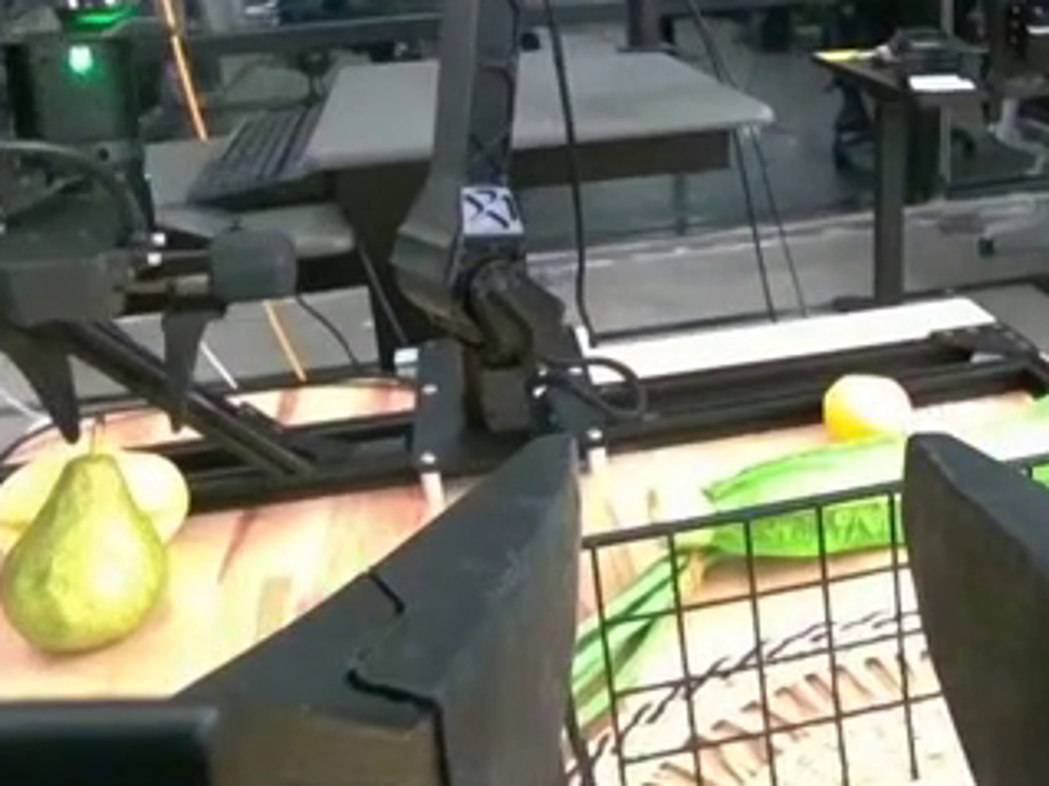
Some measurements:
1. Does the green pear at [87, 567] fall inside the right half of the frame?
no
2. If this photo were mirrored horizontally, which would appear on the left, the yellow fruit at [869, 409] or the green pear at [87, 567]?
the yellow fruit
3. Would turning the camera left swing it away from or toward the yellow fruit at [869, 409]?
away from
